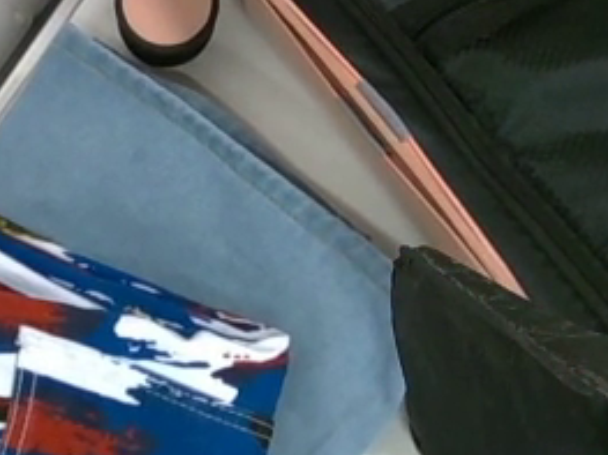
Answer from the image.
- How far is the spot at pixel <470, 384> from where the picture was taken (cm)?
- ~12.1 cm
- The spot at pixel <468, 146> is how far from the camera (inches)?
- ~16.5 in
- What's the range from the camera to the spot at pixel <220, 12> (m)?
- ~0.498 m
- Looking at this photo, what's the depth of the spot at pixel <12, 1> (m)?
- ~0.551 m
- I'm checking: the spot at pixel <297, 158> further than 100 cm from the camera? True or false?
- false
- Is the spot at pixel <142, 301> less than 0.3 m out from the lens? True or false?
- false
